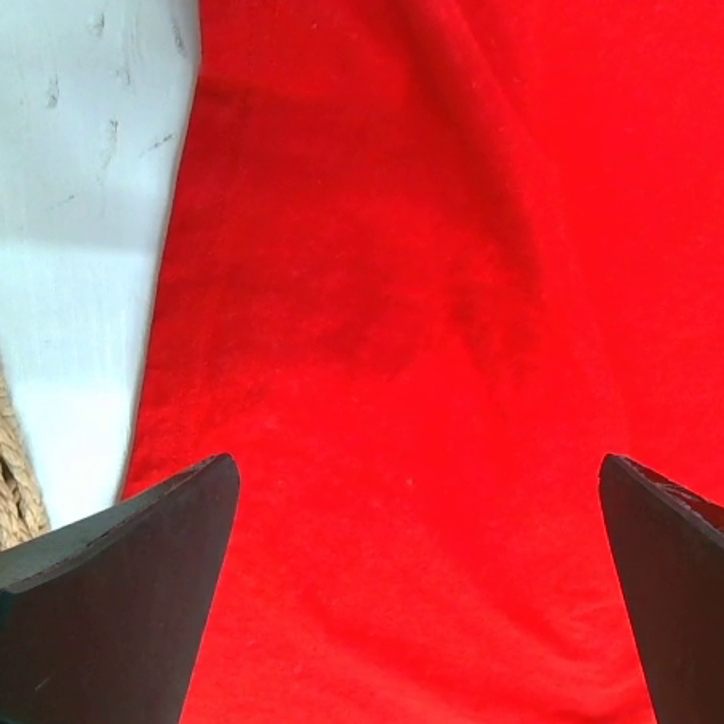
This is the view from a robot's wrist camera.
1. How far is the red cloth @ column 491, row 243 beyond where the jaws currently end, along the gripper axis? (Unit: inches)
Roughly 3.4 inches.
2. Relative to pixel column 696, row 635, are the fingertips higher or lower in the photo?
In the photo, the fingertips appear higher than pixel column 696, row 635.
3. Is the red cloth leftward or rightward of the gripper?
That's right.
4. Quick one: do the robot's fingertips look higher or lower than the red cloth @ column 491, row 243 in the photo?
In the photo, the robot's fingertips appear lower than the red cloth @ column 491, row 243.
